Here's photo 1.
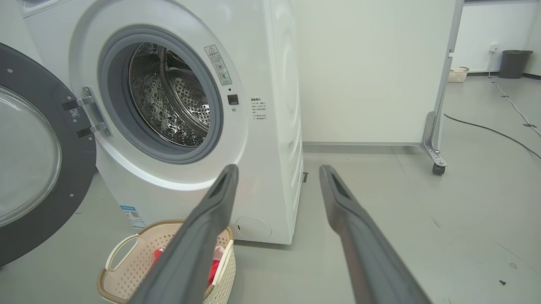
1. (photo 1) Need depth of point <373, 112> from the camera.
About 98.9 cm.
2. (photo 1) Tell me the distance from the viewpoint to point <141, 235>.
About 58.9 cm.
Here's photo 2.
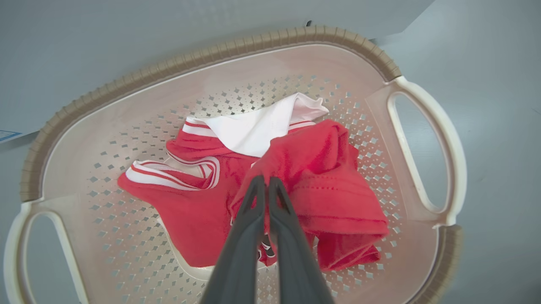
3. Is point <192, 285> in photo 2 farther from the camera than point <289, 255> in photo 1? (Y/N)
N.
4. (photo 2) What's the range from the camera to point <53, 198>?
About 14.9 cm.
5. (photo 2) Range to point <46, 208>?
About 14.2 cm.
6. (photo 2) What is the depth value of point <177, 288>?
About 21.3 cm.
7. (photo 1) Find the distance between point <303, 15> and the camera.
About 86.6 cm.
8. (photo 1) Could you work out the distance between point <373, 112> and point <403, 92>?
About 14.5 cm.
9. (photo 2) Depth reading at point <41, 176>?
About 13.9 cm.
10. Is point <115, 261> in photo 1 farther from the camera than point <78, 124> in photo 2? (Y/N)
Y.
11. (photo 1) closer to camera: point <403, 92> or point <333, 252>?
Point <333, 252>.
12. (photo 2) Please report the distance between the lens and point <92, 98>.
About 13.6 cm.
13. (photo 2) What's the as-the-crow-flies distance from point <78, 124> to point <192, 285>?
About 18.6 cm.
